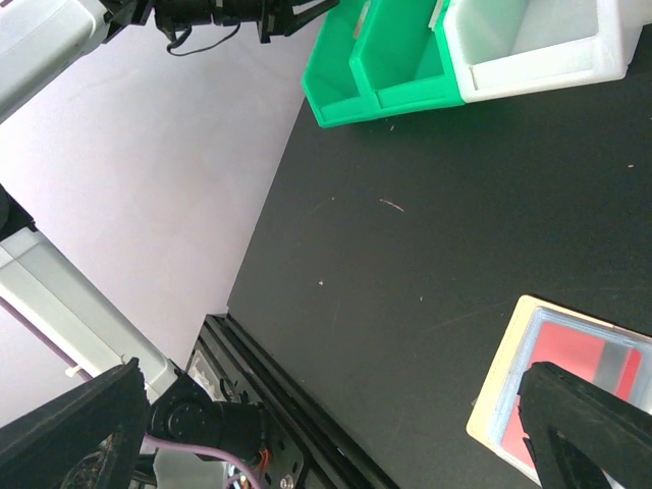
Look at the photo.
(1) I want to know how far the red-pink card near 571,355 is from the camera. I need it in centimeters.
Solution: 23.5 centimeters
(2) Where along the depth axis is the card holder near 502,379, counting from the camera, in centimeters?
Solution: 26.6 centimeters
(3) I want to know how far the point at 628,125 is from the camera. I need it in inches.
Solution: 10.1 inches
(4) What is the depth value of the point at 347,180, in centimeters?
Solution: 50.3 centimeters
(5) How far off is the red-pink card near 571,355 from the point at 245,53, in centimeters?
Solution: 66.4 centimeters
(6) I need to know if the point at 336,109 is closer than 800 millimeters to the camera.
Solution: yes
